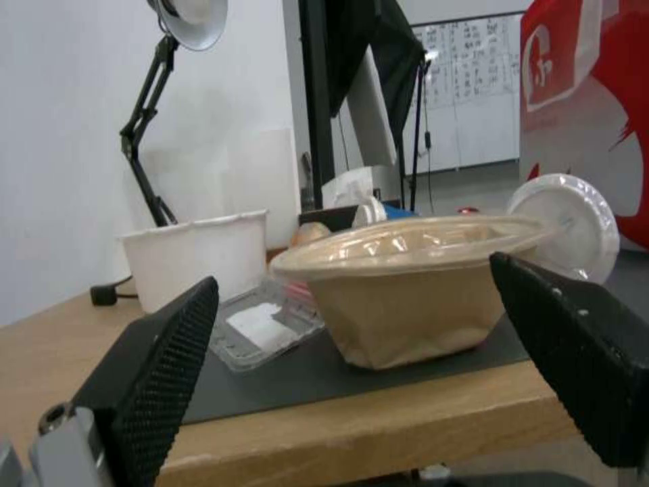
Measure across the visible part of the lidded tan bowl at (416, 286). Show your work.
Physical size ~ 11.2 cm
Endpoints: (401, 219), (433, 357)
Apparent size = sqrt((433 - 401)**2 + (357 - 219)**2) = 142 px
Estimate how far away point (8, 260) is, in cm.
77.0
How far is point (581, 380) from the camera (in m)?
0.082
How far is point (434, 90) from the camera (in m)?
2.627
